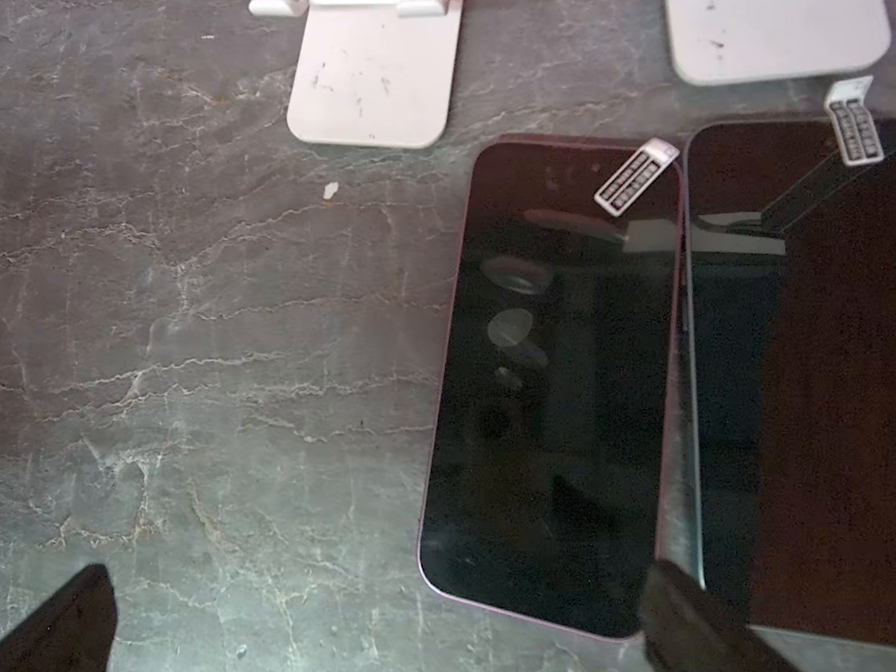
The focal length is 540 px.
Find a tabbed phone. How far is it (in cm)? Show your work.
Location: (535, 542)
Edge pixels: (445, 364), (666, 396)
Apparent span = sqrt((666 - 445)^2 + (396 - 364)^2) = 223 px
Real span: about 6.9 cm
Depth = focal length * real span / apparent span = 540 * 6.9 / 223 = 16.7 cm
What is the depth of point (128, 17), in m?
0.264
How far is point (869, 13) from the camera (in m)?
0.183
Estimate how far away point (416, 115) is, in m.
0.211
